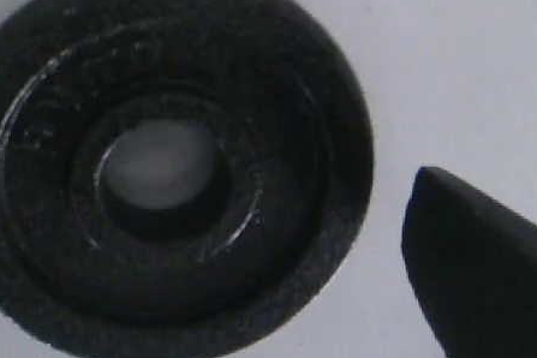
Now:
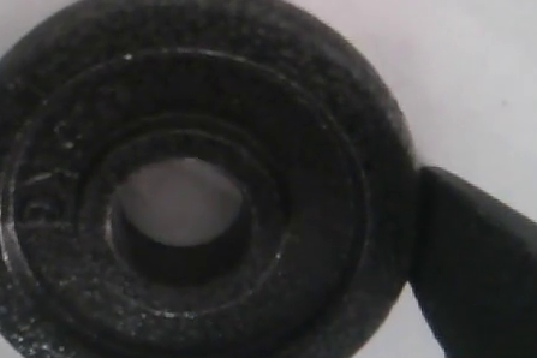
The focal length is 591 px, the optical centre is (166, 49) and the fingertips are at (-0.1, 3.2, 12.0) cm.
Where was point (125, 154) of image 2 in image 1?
[117, 116]
